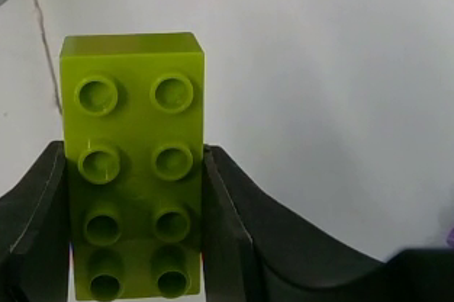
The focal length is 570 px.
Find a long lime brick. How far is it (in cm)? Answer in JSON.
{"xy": [131, 154], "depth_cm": 13.0}
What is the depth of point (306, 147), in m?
0.371
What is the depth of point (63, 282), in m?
0.117
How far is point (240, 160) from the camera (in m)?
0.393
